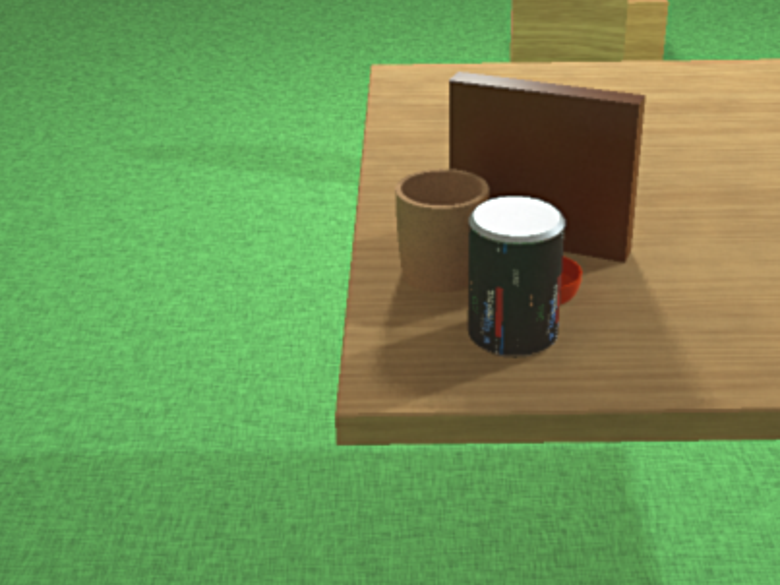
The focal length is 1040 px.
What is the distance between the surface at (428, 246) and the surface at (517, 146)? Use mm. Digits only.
137
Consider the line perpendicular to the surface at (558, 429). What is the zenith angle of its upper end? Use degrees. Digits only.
90
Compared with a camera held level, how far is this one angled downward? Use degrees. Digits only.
31
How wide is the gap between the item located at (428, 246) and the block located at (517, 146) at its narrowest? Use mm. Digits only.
39
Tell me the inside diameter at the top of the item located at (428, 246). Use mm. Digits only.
72
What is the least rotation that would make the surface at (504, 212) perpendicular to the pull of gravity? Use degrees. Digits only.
0
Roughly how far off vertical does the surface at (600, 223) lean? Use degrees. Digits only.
0
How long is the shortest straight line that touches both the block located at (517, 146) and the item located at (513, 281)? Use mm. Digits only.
119
